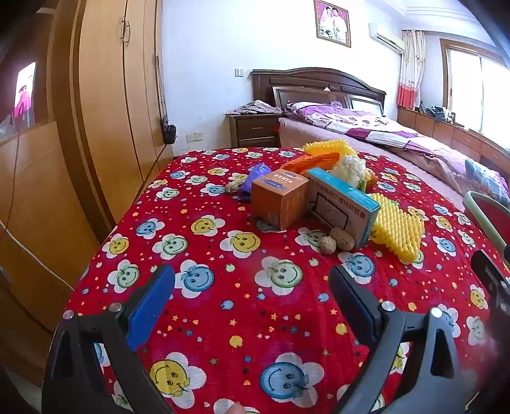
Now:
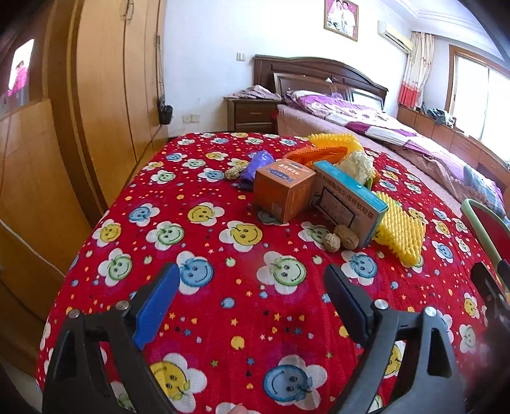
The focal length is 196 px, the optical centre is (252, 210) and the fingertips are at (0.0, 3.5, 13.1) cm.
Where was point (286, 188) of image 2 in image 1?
[280, 196]
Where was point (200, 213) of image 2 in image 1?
[202, 225]
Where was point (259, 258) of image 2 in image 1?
[257, 263]
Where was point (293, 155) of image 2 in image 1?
[288, 165]
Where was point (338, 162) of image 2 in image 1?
[331, 168]
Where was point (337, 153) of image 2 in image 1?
[330, 159]
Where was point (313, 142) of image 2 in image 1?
[307, 151]
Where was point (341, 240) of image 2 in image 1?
[336, 242]
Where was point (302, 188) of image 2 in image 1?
[295, 195]
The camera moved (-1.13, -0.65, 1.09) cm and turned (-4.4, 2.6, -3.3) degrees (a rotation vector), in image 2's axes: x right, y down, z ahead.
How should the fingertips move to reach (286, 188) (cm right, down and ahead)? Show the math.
Match in image 1: (280, 196)
Lens distortion: small
Corrected for the turn = (280, 196) rotated by (4.4, -2.6, 3.3) degrees = (272, 182)
Parallax in x = 272 - 286 = -14 px
Pixels from centre = 272 - 252 = 20 px
Depth = (focal length * move right - pixels from centre * move ahead) / parallax = (196 * (-1.13) - 20 * 1.09) / (-14) = (-221.48 - 21.8) / (-14) = -243.28 / (-14) = 17.4 cm
Right of the camera = (x - centre x) * depth / focal length = (286 - 252) * 17.4 / 196 = 3.0 cm
Down from the camera = (y - centre y) * depth / focal length = (188 - 210) * 17.4 / 196 = -2.0 cm
From the fingertips = (right, down, depth) - fingertips = (3.0, -2.0, 17.4) - (0.0, 3.5, 13.1) = (3.0, -5.5, 4.3) cm
Is that point where the fingertips would close? no
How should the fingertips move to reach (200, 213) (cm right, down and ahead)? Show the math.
Match in image 1: (202, 225)
Lens distortion: small
Corrected for the turn = (202, 225) rotated by (4.4, -2.6, 3.3) degrees = (192, 207)
Parallax in x = 192 - 200 = -8 px, too small to triangulate
Estimated depth ~ 20.3 cm
Right of the camera ~ -5.6 cm
Down from the camera ~ 0.3 cm
From the fingertips = (right, down, depth) - fingertips = (-5.6, 0.3, 20.3) - (0.0, 3.5, 13.1) = (-5.6, -3.2, 7.2) cm
Is that point where the fingertips would close? no
